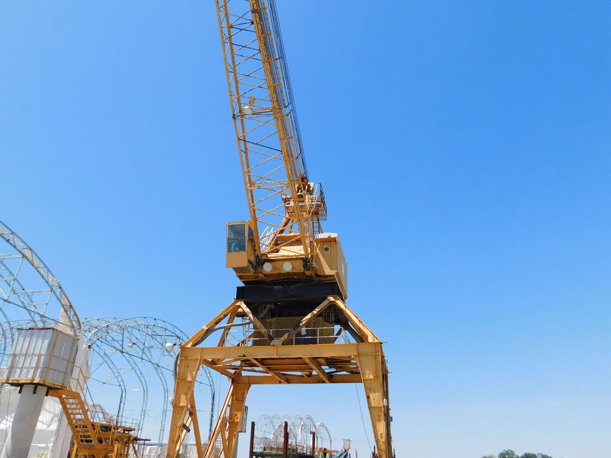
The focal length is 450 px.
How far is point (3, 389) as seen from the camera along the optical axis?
1163 inches

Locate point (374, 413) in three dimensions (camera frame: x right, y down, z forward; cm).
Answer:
(290, 779, 1931)

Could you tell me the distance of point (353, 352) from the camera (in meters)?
19.8

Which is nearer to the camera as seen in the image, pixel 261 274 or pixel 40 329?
pixel 40 329

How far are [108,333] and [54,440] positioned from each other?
7.92 metres

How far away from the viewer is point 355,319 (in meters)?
21.8

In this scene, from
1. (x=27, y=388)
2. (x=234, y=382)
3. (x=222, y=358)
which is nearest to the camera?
(x=27, y=388)

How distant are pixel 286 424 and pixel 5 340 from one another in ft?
69.7

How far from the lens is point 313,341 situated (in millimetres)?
25083

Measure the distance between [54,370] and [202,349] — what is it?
6303mm

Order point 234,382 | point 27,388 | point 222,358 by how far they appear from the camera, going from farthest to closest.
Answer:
1. point 234,382
2. point 222,358
3. point 27,388

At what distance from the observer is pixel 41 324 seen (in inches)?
1068

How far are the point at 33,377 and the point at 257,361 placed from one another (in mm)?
9692

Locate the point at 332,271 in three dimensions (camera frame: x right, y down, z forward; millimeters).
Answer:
(1413, 2247, 23981)

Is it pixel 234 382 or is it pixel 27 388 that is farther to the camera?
pixel 234 382

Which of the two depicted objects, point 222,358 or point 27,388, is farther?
point 222,358

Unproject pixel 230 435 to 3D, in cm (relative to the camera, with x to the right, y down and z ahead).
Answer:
(-396, 1098, 2421)

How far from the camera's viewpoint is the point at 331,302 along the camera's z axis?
23280 millimetres

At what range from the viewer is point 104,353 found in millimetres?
36390

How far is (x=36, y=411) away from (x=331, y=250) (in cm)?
1494

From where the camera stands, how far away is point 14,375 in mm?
16723

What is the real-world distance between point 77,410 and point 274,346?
10.1 meters

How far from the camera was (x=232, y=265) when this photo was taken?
76.6 ft
